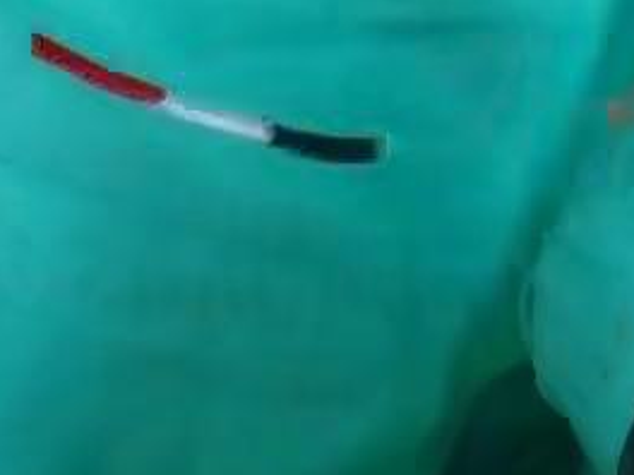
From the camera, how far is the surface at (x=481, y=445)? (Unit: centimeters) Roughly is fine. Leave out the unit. 7
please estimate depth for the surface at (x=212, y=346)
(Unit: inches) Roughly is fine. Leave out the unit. 4
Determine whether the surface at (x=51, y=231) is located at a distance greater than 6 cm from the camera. Yes
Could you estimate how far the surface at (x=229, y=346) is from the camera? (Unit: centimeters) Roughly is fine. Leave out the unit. 11
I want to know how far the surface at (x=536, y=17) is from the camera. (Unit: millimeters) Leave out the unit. 100
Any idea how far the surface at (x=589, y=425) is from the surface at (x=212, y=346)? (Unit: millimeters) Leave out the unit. 51
